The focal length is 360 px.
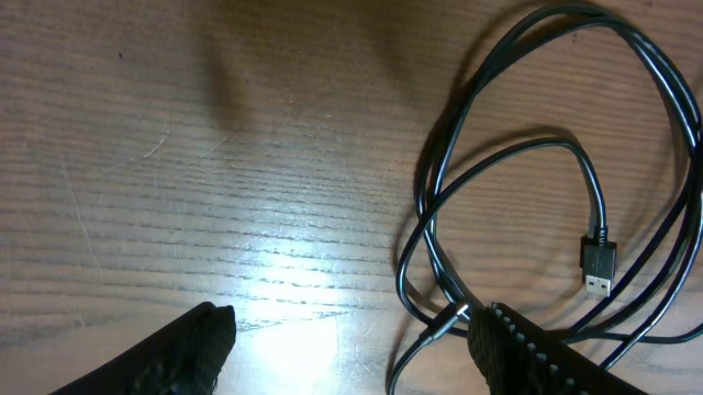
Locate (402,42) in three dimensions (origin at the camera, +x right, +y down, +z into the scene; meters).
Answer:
(0.020, -0.064, 0.146)

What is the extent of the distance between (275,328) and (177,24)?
142mm

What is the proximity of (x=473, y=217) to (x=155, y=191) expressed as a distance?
0.148 meters

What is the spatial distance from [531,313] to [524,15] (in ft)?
0.533

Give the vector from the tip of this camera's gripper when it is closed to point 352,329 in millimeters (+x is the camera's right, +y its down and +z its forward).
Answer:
(0, 37, 95)

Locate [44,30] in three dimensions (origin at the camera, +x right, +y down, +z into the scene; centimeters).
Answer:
(-10.7, -5.8, 12.2)

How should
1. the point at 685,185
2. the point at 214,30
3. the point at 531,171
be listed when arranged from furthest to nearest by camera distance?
1. the point at 685,185
2. the point at 531,171
3. the point at 214,30

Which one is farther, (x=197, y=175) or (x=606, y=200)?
(x=606, y=200)

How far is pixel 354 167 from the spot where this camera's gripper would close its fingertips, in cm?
8.0

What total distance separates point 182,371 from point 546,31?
18.3 centimetres

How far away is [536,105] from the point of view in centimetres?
16.7

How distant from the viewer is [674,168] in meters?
0.196

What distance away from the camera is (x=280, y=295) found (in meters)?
0.175

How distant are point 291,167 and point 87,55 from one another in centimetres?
8.3

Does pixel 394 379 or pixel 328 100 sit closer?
pixel 328 100

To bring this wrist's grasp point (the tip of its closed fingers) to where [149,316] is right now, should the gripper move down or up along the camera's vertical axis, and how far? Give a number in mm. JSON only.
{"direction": "down", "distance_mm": 22}

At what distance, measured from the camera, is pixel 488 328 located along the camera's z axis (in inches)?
3.49

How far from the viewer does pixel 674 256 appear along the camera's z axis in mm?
217

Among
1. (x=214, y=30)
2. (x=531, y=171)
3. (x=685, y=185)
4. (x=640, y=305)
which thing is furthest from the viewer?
(x=640, y=305)

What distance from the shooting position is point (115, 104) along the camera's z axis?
134mm

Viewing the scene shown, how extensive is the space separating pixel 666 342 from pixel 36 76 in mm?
378

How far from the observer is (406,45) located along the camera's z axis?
147mm

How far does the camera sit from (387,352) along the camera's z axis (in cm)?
20.1

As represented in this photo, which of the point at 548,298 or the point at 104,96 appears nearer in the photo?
the point at 104,96

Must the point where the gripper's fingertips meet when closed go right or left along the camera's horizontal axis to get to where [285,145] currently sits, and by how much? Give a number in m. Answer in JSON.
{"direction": "left", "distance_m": 0.028}

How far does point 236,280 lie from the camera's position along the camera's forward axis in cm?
16.8

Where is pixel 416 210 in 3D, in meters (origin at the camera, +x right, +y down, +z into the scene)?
(0.030, 0.006, 0.173)
